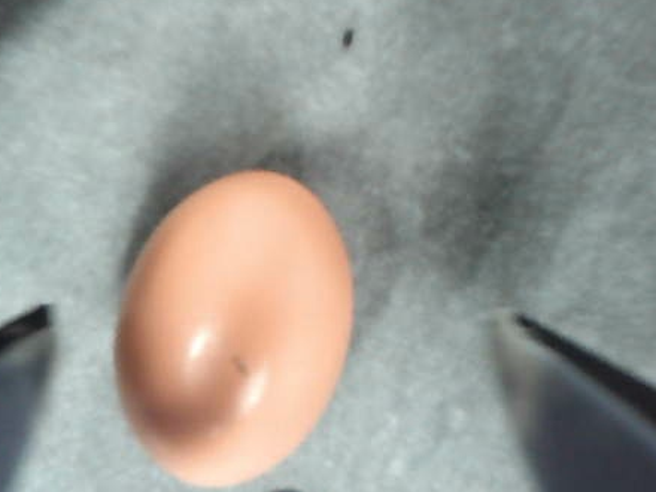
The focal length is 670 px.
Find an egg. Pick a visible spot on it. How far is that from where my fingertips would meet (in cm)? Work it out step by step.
Where the fingertips would meet: at (275, 321), depth ≈ 13.4 cm
Egg: at (236, 325), depth ≈ 11.5 cm
Forward = object depth - fingertip depth = 11.5 - 13.4 = -1.9 cm
Right of the fingertips ≈ -0.7 cm
Down from the fingertips ≈ -0.3 cm
Straight-line distance = √(forward² + right² + down²) = √((-1.9)² + (-0.7)² + (-0.3)²) = 2.0 cm
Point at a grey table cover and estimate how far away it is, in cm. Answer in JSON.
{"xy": [503, 60], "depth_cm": 14.4}
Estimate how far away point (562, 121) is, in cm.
14.4
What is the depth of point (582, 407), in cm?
10.2
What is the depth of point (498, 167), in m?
0.14
